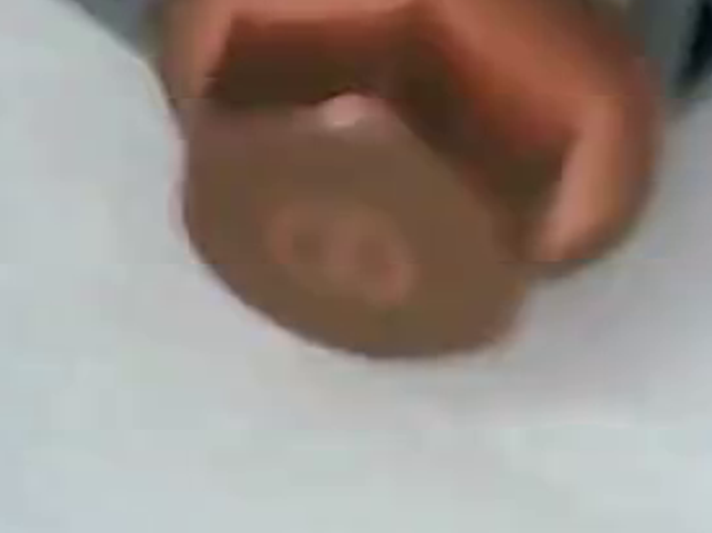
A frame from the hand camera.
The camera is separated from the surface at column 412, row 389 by 14.1 cm.
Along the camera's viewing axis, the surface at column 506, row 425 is 14.2 cm out.
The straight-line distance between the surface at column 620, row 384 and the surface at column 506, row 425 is 1.4 cm.
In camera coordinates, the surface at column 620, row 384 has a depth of 14.0 cm.
